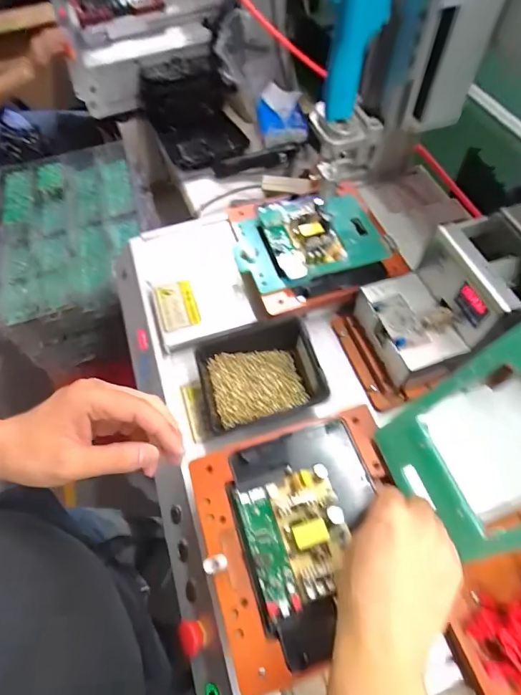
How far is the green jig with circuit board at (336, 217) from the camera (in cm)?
54.8
